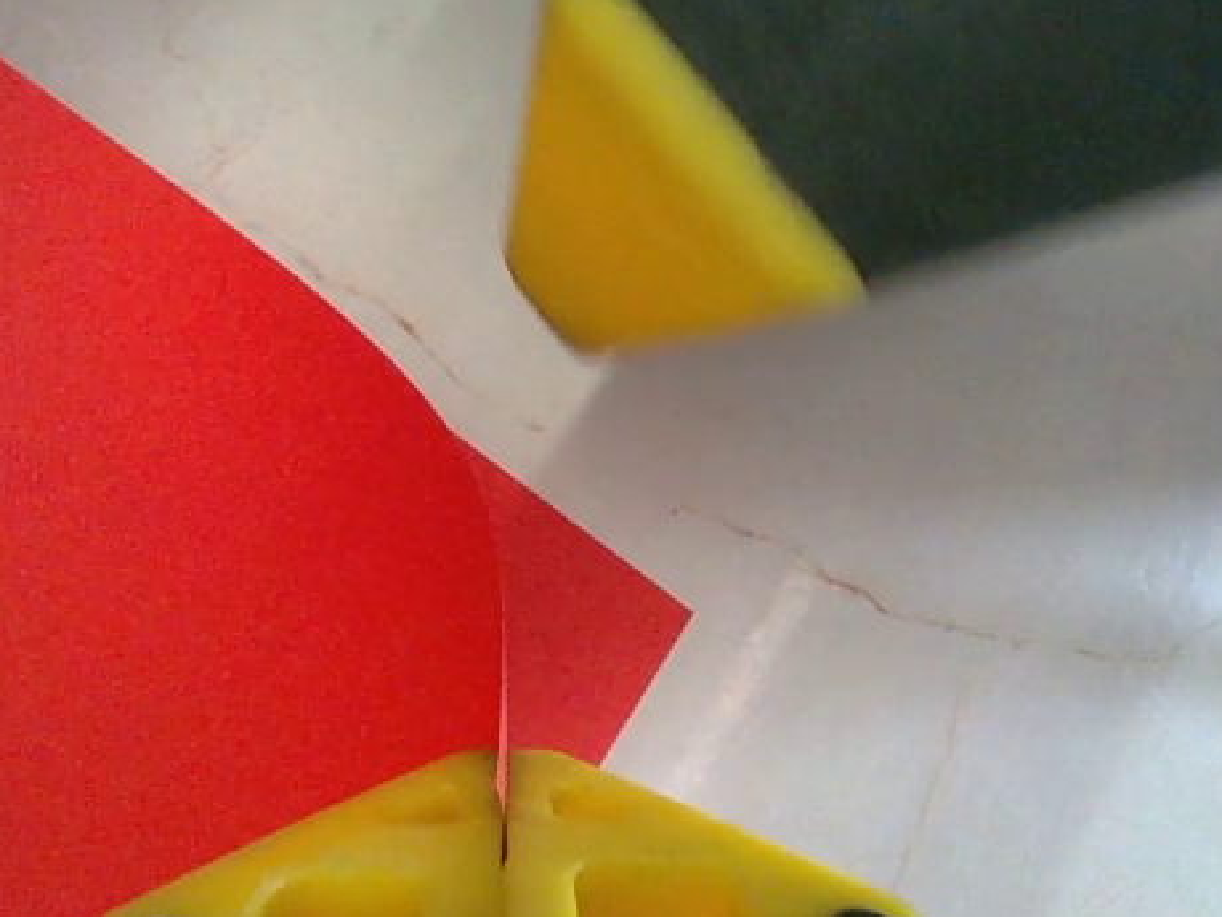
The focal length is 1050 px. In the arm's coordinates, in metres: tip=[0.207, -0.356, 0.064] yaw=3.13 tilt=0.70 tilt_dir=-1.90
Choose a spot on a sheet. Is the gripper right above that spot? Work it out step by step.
Sheet: pixel (38, 530)
Going straight down, the gripper lands at: (418, 756)
Error right in the image ≈ -0.049 m
Error up in the image ≈ 0.029 m
Image right, in the arm's axes = (cos(yaw), sin(yaw)) = (cos(3.13), sin(3.13)) = (-1.000, 0.012)
Image up, in the arm's axes = (-sin(yaw), cos(yaw)) = (-0.012, -1.000)
Move = error right · image right + error up · image up = -0.049 · (-1.000, 0.012) + 0.029 · (-0.012, -1.000) = (0.049, -0.030) m
Goal = tip + move = (0.207, -0.356) + (0.049, -0.030) = (0.256, -0.386) m
Distance to move = √(0.049² + (-0.030)²) = 0.057 m
Lined up (within 0.02 m)? 0.057 ≥ 0.02, so no
